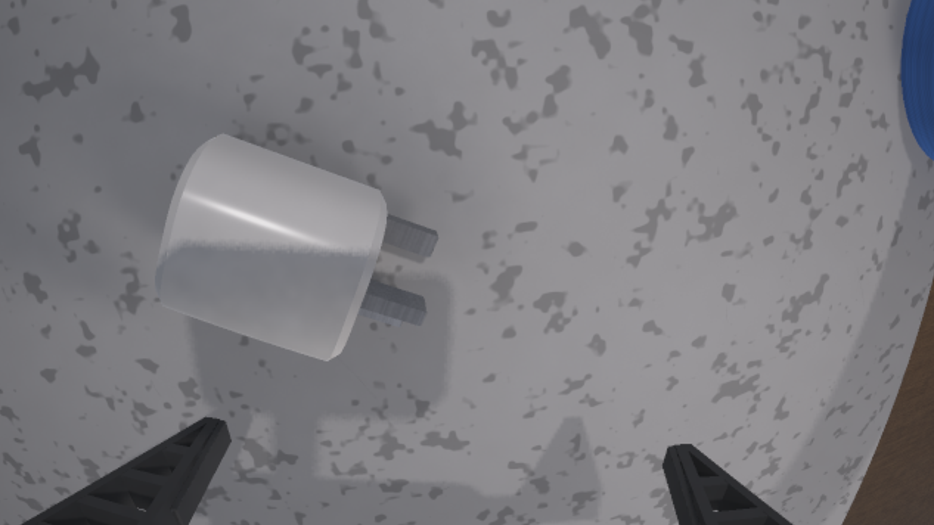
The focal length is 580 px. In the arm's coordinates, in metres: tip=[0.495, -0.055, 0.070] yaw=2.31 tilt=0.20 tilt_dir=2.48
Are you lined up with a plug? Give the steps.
Plug: at (281, 249)
Spot straight below the gripper: (423, 344)
Gap right in the picture ≈ -0.032 m
Gap up in the picture ≈ 0.048 m
Picture right, in the arm's axes = (cos(yaw), sin(yaw)) = (cos(2.31), sin(2.31)) = (-0.674, 0.739)
Picture up, in the arm's axes = (-sin(yaw), cos(yaw)) = (-0.739, -0.674)
Move = gap right * picture right + gap up * picture up = -0.032 * (-0.674, 0.739) + 0.048 * (-0.739, -0.674) = (-0.014, -0.056) m
Target = tip + move = (0.495, -0.055) + (-0.014, -0.056) = (0.481, -0.111) m
Distance to move = sqrt((-0.014)^2 + (-0.056)^2) = 0.058 m
Lined up (within 0.02 m)? 0.058 >= 0.02, so no
